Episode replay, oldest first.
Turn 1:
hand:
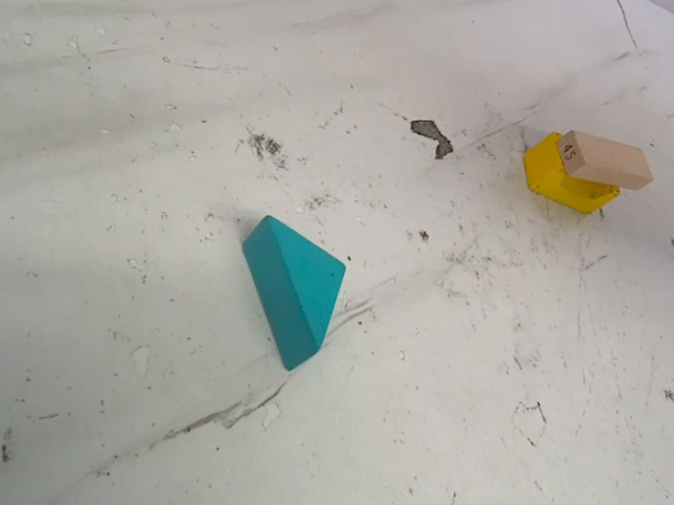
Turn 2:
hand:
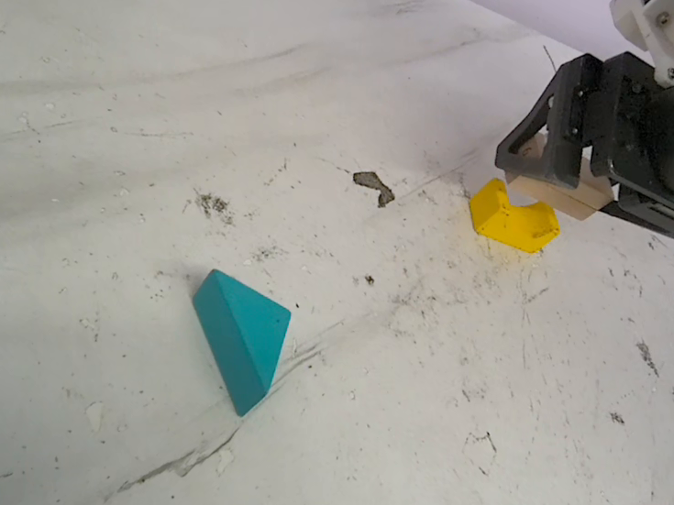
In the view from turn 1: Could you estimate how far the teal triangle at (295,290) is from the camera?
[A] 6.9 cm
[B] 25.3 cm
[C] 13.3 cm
B
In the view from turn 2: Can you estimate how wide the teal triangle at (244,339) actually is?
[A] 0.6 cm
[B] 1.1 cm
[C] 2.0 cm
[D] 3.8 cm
D
